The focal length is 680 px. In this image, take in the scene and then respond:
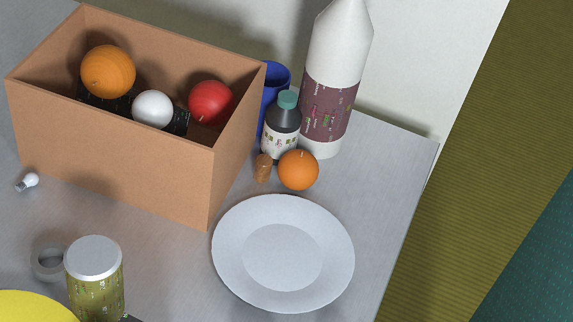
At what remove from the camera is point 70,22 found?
3.283ft

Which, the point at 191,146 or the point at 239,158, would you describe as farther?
the point at 239,158

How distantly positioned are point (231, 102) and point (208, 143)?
0.14m

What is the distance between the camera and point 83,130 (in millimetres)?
912

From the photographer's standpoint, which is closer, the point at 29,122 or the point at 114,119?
the point at 114,119

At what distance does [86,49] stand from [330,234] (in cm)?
48.5

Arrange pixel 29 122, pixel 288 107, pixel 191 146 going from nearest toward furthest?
pixel 191 146 → pixel 29 122 → pixel 288 107

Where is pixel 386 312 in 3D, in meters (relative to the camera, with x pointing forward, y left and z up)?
(1.986, -0.293, -0.445)

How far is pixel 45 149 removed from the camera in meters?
0.97

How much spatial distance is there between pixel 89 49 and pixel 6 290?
0.42 m

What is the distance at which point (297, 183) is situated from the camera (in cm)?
102.4

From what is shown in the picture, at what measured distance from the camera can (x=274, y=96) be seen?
1066 millimetres

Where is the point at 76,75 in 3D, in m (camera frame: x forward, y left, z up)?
(1.077, 0.334, 0.137)

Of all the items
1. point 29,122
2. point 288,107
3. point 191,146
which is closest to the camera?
point 191,146

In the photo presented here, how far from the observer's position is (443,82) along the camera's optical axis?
46.89 inches

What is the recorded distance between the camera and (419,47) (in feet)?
3.82

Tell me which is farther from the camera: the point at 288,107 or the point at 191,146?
the point at 288,107

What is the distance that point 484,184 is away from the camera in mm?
2404

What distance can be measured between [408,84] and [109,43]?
52.6 cm

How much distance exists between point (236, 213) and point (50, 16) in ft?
1.88

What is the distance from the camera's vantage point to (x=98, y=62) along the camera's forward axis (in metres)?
0.94

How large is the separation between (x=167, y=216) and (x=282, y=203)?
6.70 inches

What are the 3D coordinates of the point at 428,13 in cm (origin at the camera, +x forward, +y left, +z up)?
(111.5, -23.3, 24.4)
